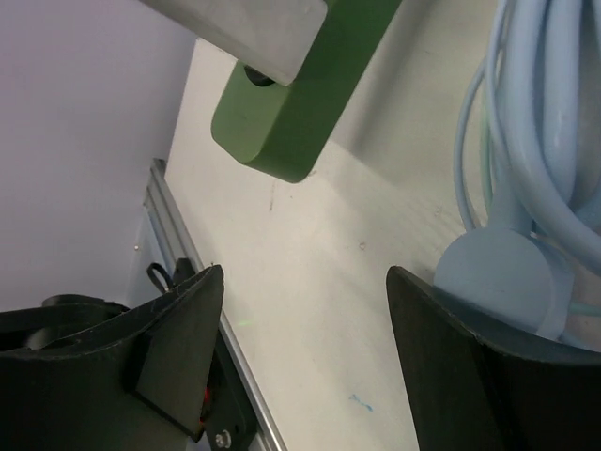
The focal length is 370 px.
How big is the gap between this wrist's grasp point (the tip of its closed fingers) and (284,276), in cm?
10.5

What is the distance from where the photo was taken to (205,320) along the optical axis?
0.124 metres

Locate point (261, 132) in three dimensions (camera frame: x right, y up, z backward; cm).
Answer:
(-1.7, 3.7, -13.8)

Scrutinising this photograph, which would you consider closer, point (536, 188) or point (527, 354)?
point (527, 354)

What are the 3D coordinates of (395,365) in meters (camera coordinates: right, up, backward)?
(0.041, -0.063, -0.173)

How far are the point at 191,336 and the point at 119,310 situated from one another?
0.666 ft

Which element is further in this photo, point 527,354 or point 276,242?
point 276,242

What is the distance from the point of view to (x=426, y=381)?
10.1cm

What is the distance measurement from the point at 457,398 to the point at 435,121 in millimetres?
120

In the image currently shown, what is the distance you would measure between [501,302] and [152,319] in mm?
90

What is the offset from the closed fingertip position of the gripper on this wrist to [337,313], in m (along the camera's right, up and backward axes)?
(0.018, -0.028, -0.058)

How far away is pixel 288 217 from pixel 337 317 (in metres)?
0.078

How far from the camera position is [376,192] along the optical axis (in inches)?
7.43

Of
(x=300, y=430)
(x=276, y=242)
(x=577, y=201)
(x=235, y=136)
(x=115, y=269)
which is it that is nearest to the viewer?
(x=577, y=201)

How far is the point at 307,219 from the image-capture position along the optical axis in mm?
234

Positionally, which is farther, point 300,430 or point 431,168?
point 300,430

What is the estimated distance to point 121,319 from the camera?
0.091 meters

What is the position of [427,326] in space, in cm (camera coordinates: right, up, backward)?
(3.2, -2.6, -10.0)

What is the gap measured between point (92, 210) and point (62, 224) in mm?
42

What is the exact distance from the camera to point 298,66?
124 millimetres

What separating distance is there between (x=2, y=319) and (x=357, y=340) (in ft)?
0.757

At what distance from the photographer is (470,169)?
0.147 m

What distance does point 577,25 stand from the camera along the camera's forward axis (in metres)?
0.096

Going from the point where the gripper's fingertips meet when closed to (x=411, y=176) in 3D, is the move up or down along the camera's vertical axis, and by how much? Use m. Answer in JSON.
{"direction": "up", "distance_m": 0.043}

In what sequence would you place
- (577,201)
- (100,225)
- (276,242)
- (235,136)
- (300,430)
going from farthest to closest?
(100,225) → (276,242) → (300,430) → (235,136) → (577,201)

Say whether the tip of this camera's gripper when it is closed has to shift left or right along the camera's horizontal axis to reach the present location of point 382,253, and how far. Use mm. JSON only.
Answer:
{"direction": "right", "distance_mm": 38}

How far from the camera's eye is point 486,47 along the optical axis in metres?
0.144
